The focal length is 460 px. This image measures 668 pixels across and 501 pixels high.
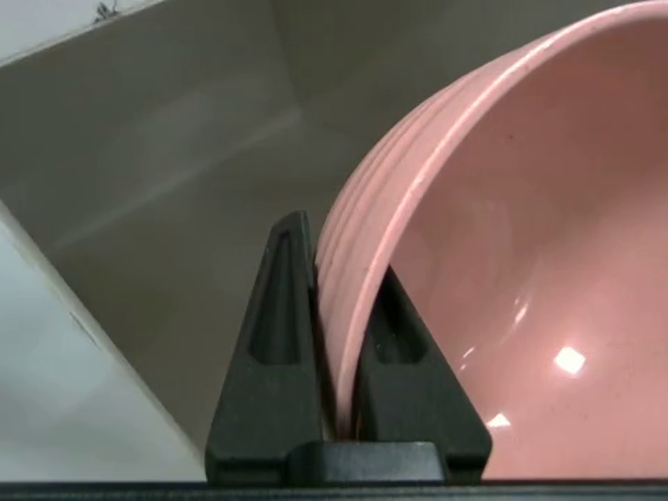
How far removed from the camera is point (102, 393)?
0.406 feet

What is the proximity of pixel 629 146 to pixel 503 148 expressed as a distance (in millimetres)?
38

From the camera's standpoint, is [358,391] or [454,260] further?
[454,260]

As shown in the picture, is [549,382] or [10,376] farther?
[549,382]

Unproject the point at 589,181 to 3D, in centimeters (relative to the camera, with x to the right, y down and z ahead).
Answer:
(8.3, -2.2, 15.9)

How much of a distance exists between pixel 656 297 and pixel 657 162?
0.046m

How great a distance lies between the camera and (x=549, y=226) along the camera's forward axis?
0.167 m

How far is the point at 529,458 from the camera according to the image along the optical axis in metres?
0.161

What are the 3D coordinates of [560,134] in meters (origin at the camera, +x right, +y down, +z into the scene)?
(0.068, -0.035, 0.145)

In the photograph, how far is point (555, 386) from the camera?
6.67 inches

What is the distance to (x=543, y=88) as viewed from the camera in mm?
129

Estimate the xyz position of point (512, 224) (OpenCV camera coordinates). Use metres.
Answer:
(0.061, -0.009, 0.164)

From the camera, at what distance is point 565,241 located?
0.170m

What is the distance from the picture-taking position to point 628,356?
16.8 cm

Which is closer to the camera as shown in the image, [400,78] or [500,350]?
[500,350]

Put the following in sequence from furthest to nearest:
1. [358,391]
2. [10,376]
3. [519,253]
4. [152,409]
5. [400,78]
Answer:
1. [400,78]
2. [519,253]
3. [152,409]
4. [10,376]
5. [358,391]

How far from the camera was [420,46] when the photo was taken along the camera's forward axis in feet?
1.414

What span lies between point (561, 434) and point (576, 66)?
118 mm

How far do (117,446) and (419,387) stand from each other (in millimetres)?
105

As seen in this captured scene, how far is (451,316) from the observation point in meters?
0.165

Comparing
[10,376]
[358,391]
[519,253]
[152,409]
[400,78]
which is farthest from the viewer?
[400,78]

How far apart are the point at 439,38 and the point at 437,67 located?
0.081 feet

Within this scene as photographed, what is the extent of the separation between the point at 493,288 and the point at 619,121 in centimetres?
6.4
